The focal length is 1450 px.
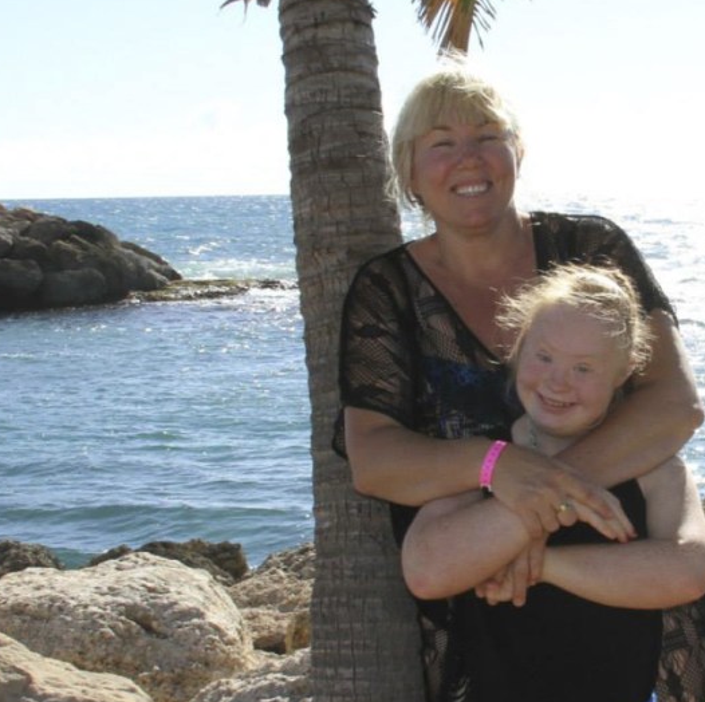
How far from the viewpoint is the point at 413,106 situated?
313 cm

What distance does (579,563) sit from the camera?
8.79ft

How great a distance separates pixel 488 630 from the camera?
2.78m

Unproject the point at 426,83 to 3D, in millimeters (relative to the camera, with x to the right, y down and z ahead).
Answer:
(160, -573, 3115)

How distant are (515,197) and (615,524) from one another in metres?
0.82

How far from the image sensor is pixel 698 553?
9.07 feet

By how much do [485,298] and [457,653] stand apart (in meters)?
0.77

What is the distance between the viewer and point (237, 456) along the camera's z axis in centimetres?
2322

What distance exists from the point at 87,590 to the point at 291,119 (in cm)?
384

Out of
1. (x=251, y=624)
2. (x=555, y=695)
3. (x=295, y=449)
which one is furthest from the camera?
(x=295, y=449)

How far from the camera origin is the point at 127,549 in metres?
14.8

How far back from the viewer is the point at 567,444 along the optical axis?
2.90 meters

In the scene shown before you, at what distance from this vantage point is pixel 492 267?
314cm

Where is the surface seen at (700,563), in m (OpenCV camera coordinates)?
(0.67, 0.41, 2.74)

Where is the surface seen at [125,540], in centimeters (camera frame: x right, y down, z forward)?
(-276, 231, 1783)

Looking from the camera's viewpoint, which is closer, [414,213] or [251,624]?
[414,213]

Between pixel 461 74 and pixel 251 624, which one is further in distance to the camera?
pixel 251 624

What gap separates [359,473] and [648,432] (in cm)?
58

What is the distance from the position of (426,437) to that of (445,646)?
1.39 feet

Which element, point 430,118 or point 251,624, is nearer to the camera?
point 430,118

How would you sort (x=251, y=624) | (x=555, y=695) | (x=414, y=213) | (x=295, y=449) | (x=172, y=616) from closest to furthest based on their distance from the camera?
1. (x=555, y=695)
2. (x=414, y=213)
3. (x=172, y=616)
4. (x=251, y=624)
5. (x=295, y=449)

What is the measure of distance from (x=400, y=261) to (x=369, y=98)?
65cm

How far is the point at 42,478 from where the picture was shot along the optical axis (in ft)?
72.9
